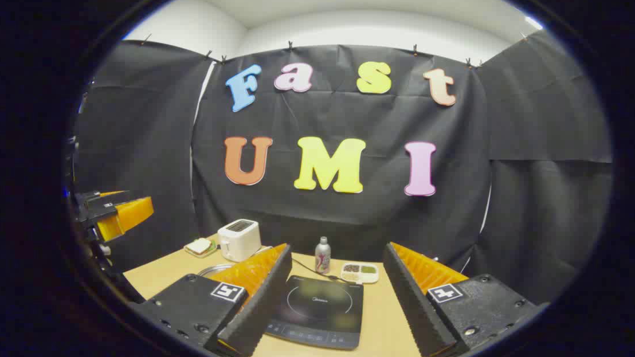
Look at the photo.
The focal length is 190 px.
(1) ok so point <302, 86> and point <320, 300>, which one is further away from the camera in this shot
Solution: point <302, 86>
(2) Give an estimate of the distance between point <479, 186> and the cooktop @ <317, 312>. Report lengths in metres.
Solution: 0.995
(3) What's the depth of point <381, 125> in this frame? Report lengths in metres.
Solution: 0.880
